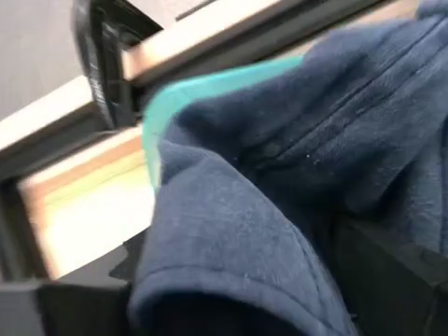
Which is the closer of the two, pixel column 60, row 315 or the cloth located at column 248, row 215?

pixel column 60, row 315

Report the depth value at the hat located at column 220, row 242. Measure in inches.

3

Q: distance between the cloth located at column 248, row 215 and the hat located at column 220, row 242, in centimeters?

1

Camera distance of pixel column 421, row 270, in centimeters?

6

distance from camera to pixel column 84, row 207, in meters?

0.21

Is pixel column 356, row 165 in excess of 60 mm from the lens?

yes

